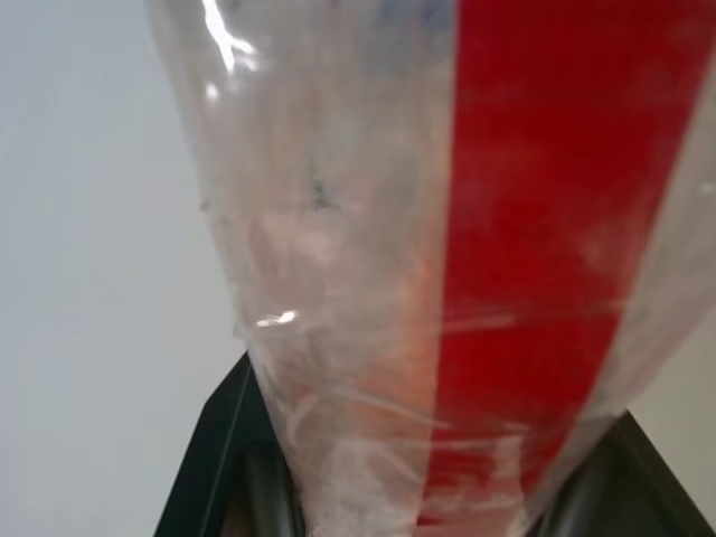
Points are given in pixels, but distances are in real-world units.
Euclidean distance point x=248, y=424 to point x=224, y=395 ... 0.9 centimeters
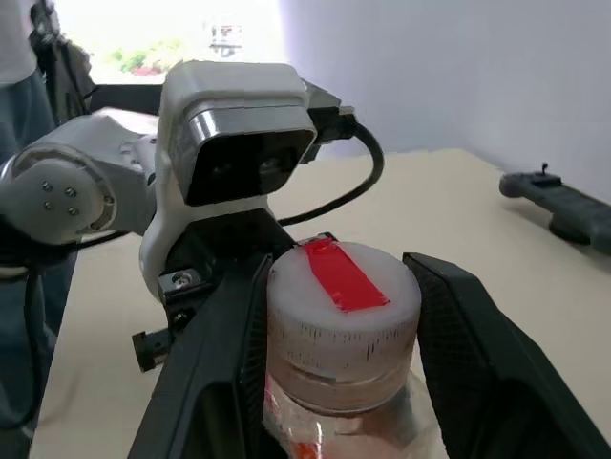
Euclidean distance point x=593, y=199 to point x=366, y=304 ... 61.9 centimeters
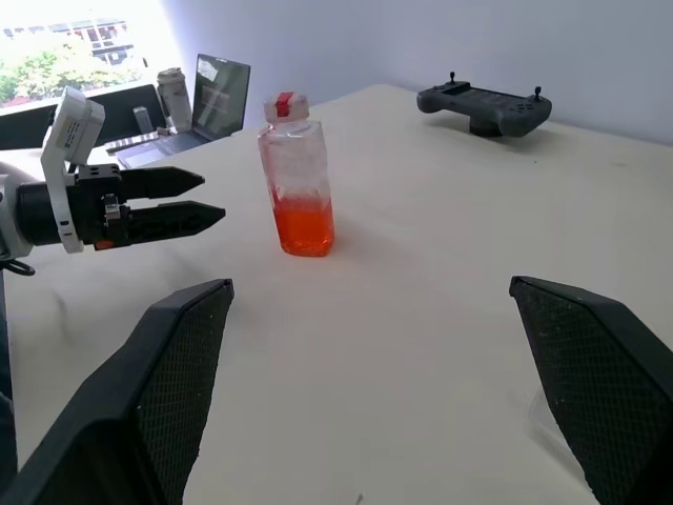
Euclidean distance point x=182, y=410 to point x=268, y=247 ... 39.1 centimeters
